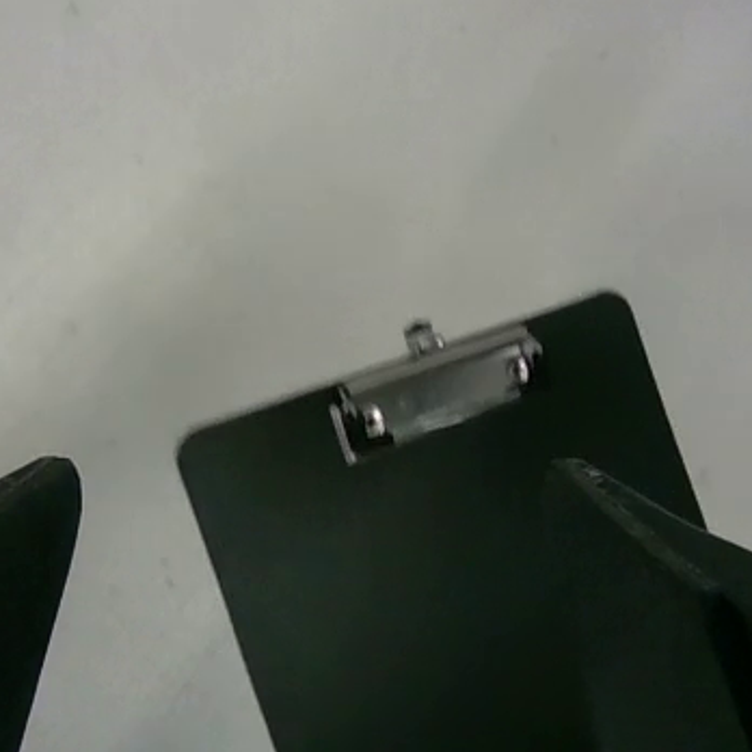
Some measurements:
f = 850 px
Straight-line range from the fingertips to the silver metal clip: 7 inches.
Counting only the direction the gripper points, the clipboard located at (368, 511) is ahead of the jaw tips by 3 inches.
